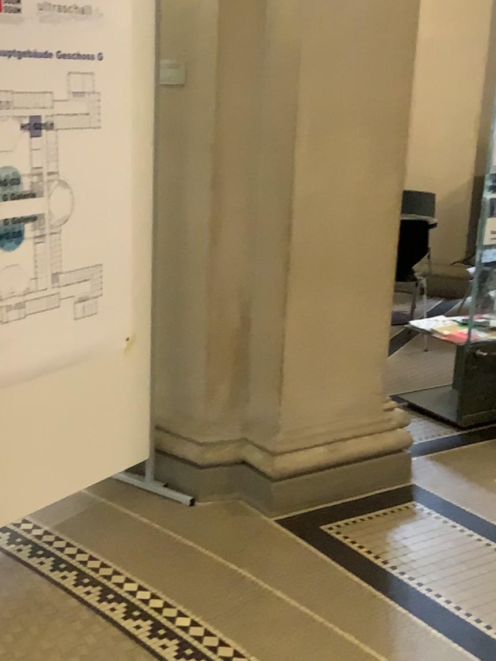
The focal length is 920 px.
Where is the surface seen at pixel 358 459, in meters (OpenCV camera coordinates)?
(0.43, 0.51, 3.64)

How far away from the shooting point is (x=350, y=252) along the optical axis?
346cm

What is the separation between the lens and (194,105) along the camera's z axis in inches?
129

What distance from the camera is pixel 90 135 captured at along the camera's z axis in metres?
2.97

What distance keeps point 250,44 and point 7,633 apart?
2092 millimetres

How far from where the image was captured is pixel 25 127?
107 inches

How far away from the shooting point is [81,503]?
336 cm

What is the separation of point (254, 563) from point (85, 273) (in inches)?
44.3

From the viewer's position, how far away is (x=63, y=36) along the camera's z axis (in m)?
2.79

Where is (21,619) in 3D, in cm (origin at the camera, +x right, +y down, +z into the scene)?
(-67, 85, 267)

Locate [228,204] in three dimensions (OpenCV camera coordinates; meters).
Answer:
(-0.07, -0.46, 3.36)

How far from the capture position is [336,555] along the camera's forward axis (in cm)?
317

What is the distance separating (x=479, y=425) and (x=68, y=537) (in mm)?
2163

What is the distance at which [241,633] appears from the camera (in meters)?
2.67

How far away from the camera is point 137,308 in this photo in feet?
11.1

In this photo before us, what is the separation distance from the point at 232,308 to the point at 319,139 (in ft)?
2.25
